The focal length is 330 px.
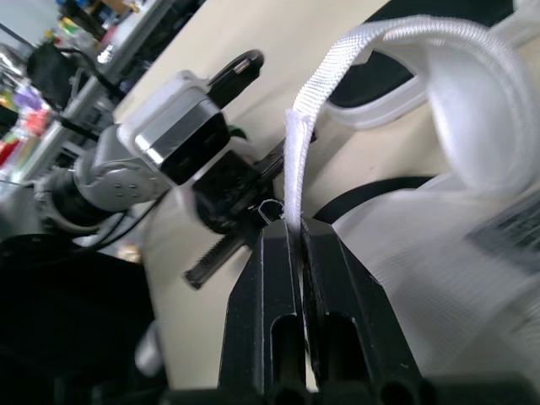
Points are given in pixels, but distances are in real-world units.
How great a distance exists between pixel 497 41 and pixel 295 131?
0.207ft

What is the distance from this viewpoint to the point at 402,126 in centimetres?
20.3

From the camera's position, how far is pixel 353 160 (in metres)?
0.215

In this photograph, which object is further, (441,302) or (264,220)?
(264,220)

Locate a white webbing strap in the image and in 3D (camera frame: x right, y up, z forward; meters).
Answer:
[321,93], at (0.012, 0.028, 0.084)

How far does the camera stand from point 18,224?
28.2 cm

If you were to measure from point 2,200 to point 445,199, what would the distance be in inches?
13.73

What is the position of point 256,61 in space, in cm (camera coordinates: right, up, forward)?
(-0.9, 7.6, 17.4)

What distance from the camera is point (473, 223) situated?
0.360 feet

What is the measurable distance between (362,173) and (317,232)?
132mm

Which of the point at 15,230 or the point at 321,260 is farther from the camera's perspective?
the point at 15,230

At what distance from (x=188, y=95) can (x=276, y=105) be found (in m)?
0.153

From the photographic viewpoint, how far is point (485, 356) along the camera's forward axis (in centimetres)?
8.5

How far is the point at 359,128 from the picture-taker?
223 millimetres

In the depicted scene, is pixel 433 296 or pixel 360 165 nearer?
pixel 433 296

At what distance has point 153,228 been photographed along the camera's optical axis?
13.39 inches

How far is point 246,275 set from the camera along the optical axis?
72 millimetres

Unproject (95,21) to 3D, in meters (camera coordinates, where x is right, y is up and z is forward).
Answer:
(-0.740, 0.765, 1.364)
